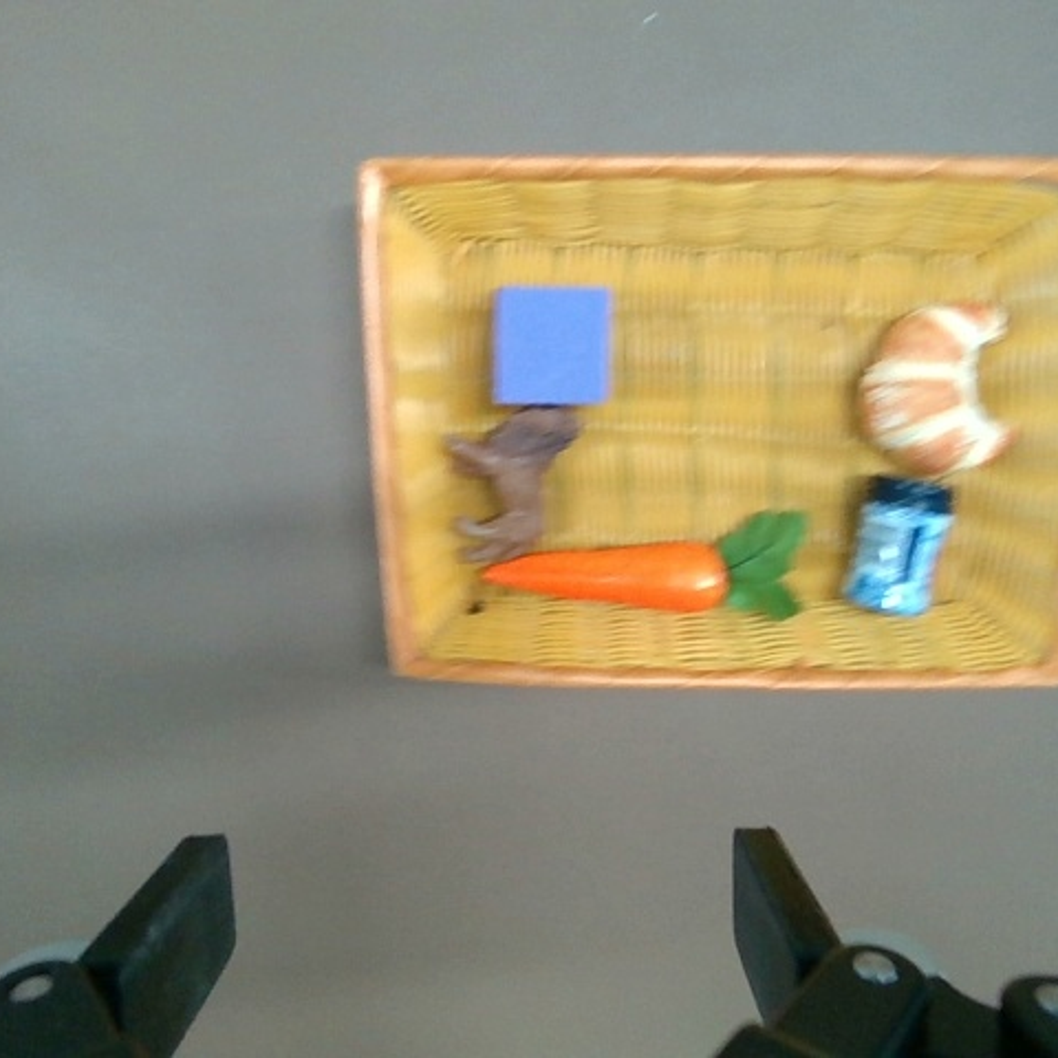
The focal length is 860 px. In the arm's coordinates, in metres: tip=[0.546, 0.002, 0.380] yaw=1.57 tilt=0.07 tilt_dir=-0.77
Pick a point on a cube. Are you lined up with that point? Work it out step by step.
Cube: at (549, 329)
Where the gripper would land: (547, 532)
Error right in the picture ≈ 0.006 m
Error up in the picture ≈ 0.118 m
Picture right, in the arm's axes = (cos(yaw), sin(yaw)) = (cos(1.57), sin(1.57)) = (0.001, 1.000)
Picture up, in the arm's axes = (-sin(yaw), cos(yaw)) = (-1.000, 0.001)
Move = error right * picture right + error up * picture up = 0.006 * (0.001, 1.000) + 0.118 * (-1.000, 0.001) = (-0.118, 0.006) m
New position = tip + move = (0.546, 0.002) + (-0.118, 0.006) = (0.428, 0.008) m
Length of the move = sqrt((-0.118)^2 + 0.006^2) = 0.118 m
Lined up (within 0.02 m)? 0.118 >= 0.02, so no
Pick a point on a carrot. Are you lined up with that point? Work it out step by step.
Carrot: at (682, 574)
Where the gripper would land: (547, 532)
Error right in the picture ≈ 0.081 m
Error up in the picture ≈ -0.024 m
Picture right, in the arm's axes = (cos(yaw), sin(yaw)) = (cos(1.57), sin(1.57)) = (0.001, 1.000)
Picture up, in the arm's axes = (-sin(yaw), cos(yaw)) = (-1.000, 0.001)
Move = error right * picture right + error up * picture up = 0.081 * (0.001, 1.000) + (-0.024) * (-1.000, 0.001) = (0.024, 0.081) m
New position = tip + move = (0.546, 0.002) + (0.024, 0.081) = (0.570, 0.083) m
Length of the move = sqrt(0.024^2 + 0.081^2) = 0.084 m
Lined up (within 0.02 m)? 0.084 >= 0.02, so no
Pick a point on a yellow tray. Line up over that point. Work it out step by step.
Yellow tray: at (754, 274)
Where the gripper would land: (547, 532)
Error right in the picture ≈ 0.126 m
Error up in the picture ≈ 0.152 m
Picture right, in the arm's axes = (cos(yaw), sin(yaw)) = (cos(1.57), sin(1.57)) = (0.001, 1.000)
Picture up, in the arm's axes = (-sin(yaw), cos(yaw)) = (-1.000, 0.001)
Move = error right * picture right + error up * picture up = 0.126 * (0.001, 1.000) + 0.152 * (-1.000, 0.001) = (-0.152, 0.126) m
New position = tip + move = (0.546, 0.002) + (-0.152, 0.126) = (0.394, 0.128) m
Length of the move = sqrt((-0.152)^2 + 0.126^2) = 0.197 m
Lined up before moving (within 0.02 m)? 0.197 >= 0.02, so no
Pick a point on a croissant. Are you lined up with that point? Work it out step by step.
Croissant: at (922, 413)
Where the gripper would land: (547, 532)
Error right in the picture ≈ 0.215 m
Error up in the picture ≈ 0.070 m
Picture right, in the arm's axes = (cos(yaw), sin(yaw)) = (cos(1.57), sin(1.57)) = (0.001, 1.000)
Picture up, in the arm's axes = (-sin(yaw), cos(yaw)) = (-1.000, 0.001)
Move = error right * picture right + error up * picture up = 0.215 * (0.001, 1.000) + 0.070 * (-1.000, 0.001) = (-0.070, 0.215) m
New position = tip + move = (0.546, 0.002) + (-0.070, 0.215) = (0.476, 0.217) m
Length of the move = sqrt((-0.070)^2 + 0.215^2) = 0.226 m
Lined up (within 0.02 m)? 0.226 >= 0.02, so no
